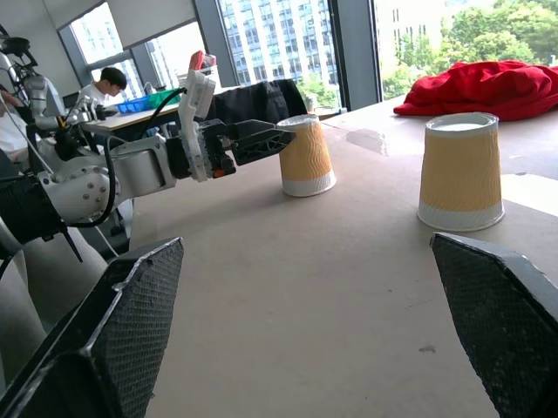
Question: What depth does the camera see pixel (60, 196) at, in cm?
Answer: 34.7 centimeters

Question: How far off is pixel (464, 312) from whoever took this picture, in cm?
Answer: 8.6 centimeters

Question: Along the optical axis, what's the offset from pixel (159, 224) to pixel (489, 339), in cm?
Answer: -38.4 centimeters

